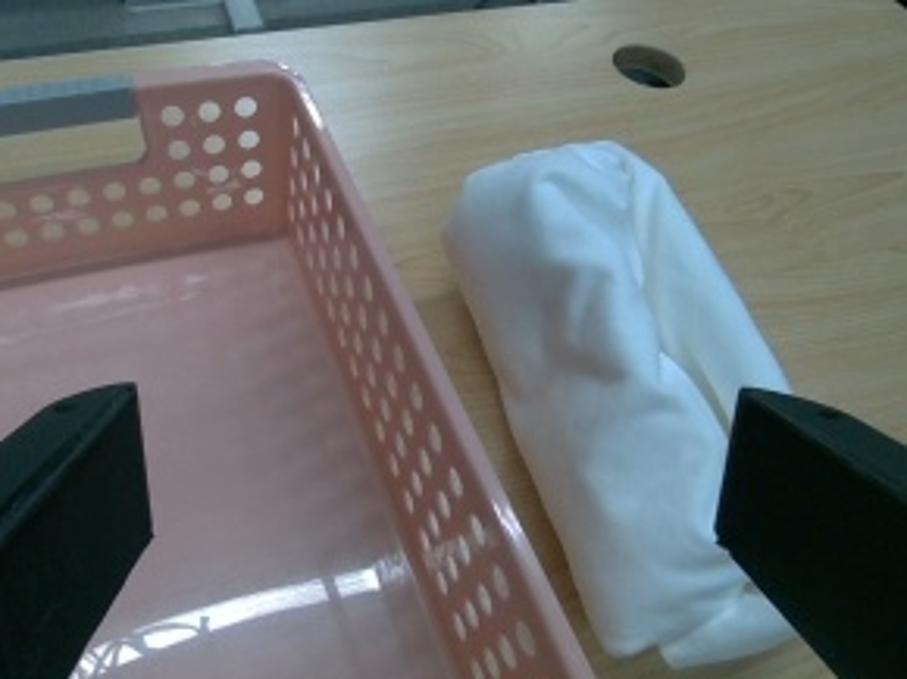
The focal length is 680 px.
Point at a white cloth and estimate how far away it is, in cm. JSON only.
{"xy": [627, 348], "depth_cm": 21.3}
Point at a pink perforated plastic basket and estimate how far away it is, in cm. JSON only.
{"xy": [336, 617], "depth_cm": 23.7}
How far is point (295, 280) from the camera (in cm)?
31.7
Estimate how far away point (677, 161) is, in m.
0.396
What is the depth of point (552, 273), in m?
0.236
